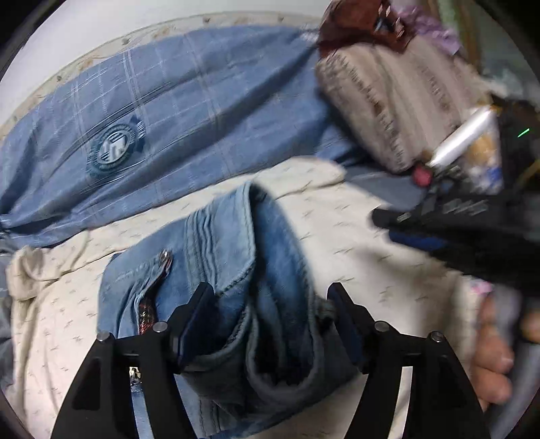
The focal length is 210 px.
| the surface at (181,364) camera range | 6 cm |
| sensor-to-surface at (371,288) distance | 20 cm |
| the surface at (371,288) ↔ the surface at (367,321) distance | 14 cm |
